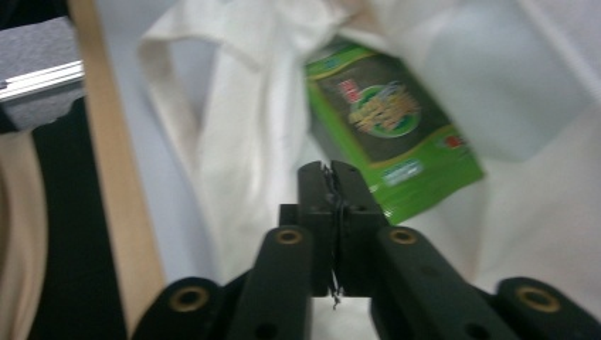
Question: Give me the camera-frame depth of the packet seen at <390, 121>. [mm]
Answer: 240 millimeters

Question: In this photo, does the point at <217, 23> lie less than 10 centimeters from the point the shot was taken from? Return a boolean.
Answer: false

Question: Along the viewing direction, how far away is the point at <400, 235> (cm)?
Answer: 7.3 centimeters

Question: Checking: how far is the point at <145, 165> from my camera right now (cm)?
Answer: 24.6 centimeters

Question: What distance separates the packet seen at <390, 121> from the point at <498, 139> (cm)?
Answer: 7.3 centimeters

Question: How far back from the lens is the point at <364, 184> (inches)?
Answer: 3.7 inches

